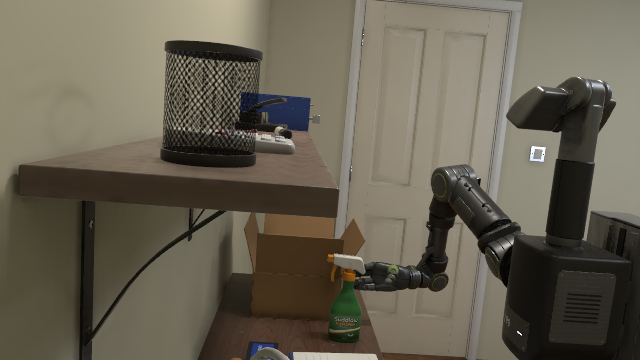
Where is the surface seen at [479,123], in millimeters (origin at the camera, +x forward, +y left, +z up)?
(2826, -888, 315)

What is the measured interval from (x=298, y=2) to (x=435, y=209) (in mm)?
1763

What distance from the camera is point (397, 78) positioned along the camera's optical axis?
9.106 feet

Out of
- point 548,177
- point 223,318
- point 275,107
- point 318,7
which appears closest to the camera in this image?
point 275,107

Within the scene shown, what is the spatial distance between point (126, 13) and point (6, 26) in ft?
0.753

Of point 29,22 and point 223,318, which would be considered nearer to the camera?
point 29,22

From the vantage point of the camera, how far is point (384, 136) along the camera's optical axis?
281.7 cm

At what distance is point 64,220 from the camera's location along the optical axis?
16.82 inches

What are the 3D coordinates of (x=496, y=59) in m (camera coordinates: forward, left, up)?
(2.781, -0.967, 0.660)

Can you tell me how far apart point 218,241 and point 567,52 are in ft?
7.629

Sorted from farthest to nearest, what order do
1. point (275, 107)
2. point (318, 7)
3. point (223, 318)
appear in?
point (318, 7) → point (223, 318) → point (275, 107)

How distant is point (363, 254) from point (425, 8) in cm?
139.8

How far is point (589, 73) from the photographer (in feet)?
9.225

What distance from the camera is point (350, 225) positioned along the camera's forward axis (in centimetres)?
165.8

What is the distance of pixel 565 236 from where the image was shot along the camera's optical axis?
36.02 inches

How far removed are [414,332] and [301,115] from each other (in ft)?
6.975

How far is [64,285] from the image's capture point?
1.433ft

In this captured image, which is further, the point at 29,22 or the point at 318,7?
the point at 318,7

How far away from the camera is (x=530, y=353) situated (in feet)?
2.977

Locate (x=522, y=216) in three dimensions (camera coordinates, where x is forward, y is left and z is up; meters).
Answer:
(2.909, -1.161, -0.209)

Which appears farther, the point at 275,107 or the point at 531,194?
the point at 531,194

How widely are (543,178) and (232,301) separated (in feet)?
6.848

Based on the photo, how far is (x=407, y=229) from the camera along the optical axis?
2892 millimetres
